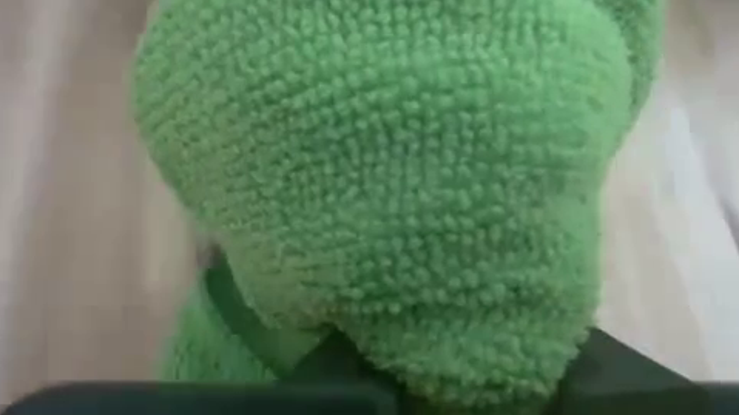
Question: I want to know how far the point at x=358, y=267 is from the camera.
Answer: About 64 millimetres from the camera.

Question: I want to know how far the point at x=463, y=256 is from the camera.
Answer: About 62 millimetres from the camera.

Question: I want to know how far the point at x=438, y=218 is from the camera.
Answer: About 62 millimetres from the camera.

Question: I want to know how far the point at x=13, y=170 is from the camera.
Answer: About 181 millimetres from the camera.

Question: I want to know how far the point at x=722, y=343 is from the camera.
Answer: About 222 millimetres from the camera.

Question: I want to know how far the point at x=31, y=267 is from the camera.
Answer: About 169 millimetres from the camera.

